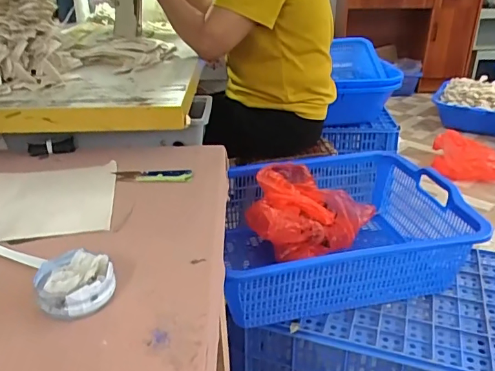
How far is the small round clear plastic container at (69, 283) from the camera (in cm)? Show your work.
Endpoints: (33, 283), (116, 283)
Physical span ≈ 7.9 cm
Apparent span = 116 − 33 = 83 px
Focal length ≈ 470 px
Distance from the camera = focal length × physical span / apparent span = 470 × 7.9 / 83 = 44.7 cm
